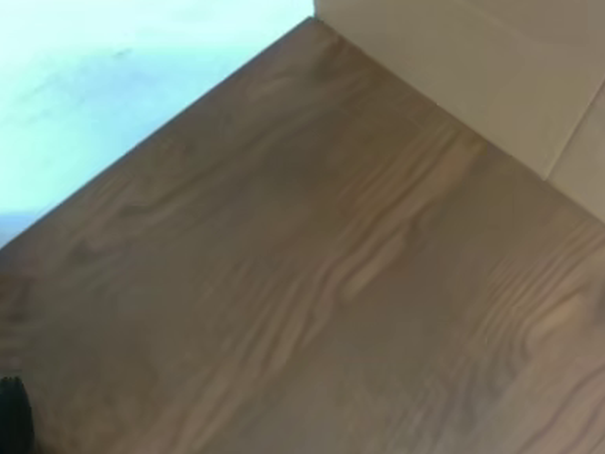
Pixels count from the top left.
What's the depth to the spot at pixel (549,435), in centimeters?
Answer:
48.4 centimeters
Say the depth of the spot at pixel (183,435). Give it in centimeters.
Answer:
52.7 centimeters
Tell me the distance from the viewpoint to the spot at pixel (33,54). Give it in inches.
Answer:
20.3 inches
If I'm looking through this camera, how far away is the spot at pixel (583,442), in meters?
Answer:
0.477 meters
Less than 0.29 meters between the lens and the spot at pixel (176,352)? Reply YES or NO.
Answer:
NO
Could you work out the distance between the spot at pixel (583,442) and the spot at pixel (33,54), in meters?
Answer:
0.661 meters
